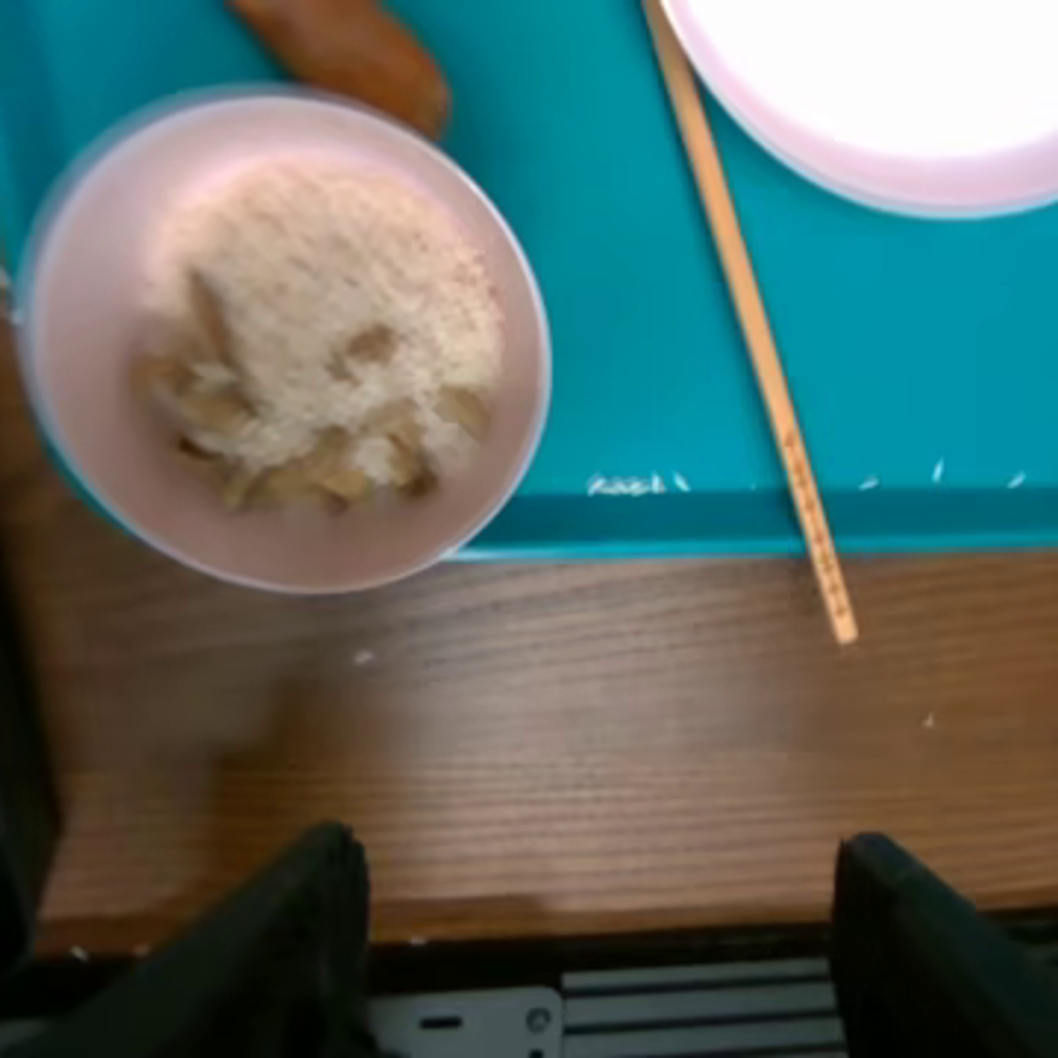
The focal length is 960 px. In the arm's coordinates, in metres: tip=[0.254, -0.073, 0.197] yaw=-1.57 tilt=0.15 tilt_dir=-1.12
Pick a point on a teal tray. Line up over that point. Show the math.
Teal tray: at (947, 321)
Going straight down, the gripper lands at: (511, 418)
Gap right in the picture ≈ 0.135 m
Gap up in the picture ≈ 0.017 m
Picture right, in the arm's axes = (cos(yaw), sin(yaw)) = (cos(-1.57), sin(-1.57)) = (0.001, -1.000)
Picture up, in the arm's axes = (-sin(yaw), cos(yaw)) = (1.000, 0.001)
Move = gap right × picture right + gap up × picture up = 0.135 × (0.001, -1.000) + 0.017 × (1.000, 0.001) = (0.017, -0.135) m
Target = tip + move = (0.254, -0.073) + (0.017, -0.135) = (0.271, -0.208) m
Length of the move = √(0.017² + (-0.135)²) = 0.136 m
Already lined up (within 0.02 m)? 0.136 ≥ 0.02, so no
